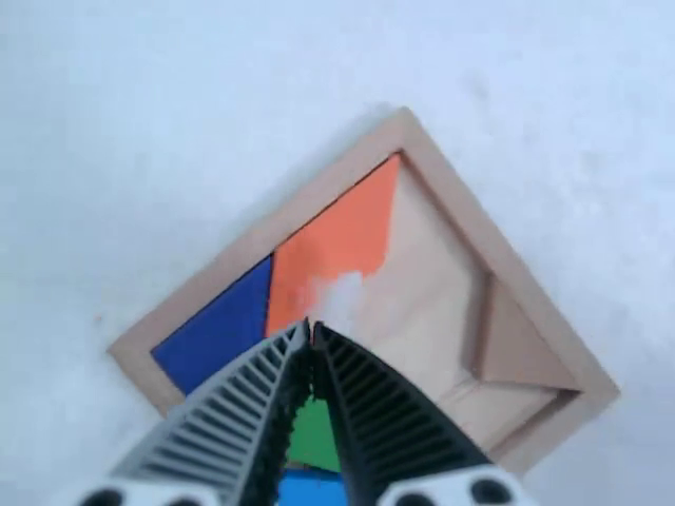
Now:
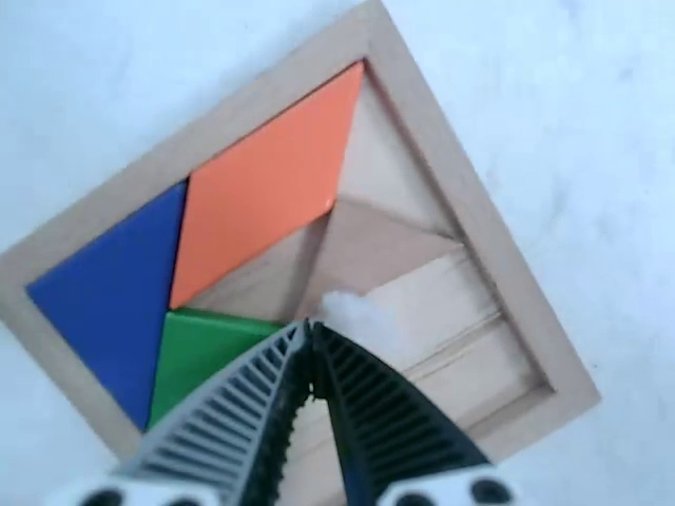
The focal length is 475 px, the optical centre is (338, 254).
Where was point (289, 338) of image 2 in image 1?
on the gripper
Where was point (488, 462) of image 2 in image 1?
on the gripper
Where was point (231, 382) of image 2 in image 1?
on the gripper
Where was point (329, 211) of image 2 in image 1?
moved
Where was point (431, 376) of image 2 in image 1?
hidden
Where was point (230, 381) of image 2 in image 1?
on the gripper
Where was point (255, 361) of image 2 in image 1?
on the gripper
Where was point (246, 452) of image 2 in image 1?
on the gripper
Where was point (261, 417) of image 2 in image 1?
on the gripper
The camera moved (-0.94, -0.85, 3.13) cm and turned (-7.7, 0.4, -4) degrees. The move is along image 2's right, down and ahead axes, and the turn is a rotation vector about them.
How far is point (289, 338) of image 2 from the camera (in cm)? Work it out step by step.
Same point in image 1: it moves with the camera, so can't triangulate
Depth by eye ~ 12.1 cm
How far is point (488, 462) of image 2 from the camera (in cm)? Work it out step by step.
Same point in image 1: it moves with the camera, so can't triangulate
Depth by eye ~ 8.2 cm
